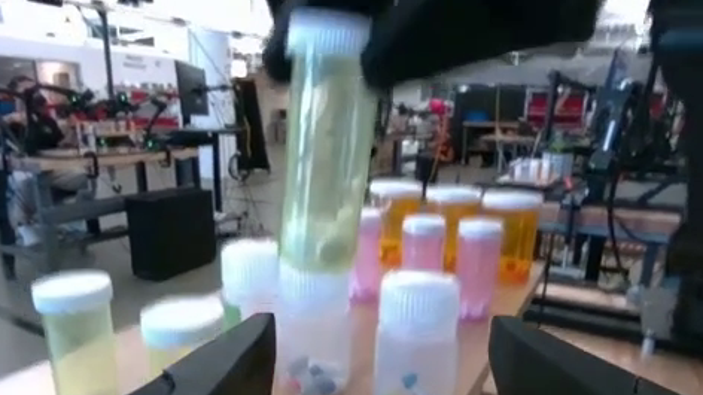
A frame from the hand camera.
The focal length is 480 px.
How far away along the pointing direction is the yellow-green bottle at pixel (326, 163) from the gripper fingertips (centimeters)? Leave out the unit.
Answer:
3.3
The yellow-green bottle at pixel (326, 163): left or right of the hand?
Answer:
left
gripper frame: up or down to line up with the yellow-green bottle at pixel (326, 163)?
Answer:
up
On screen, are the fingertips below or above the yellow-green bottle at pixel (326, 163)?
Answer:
below
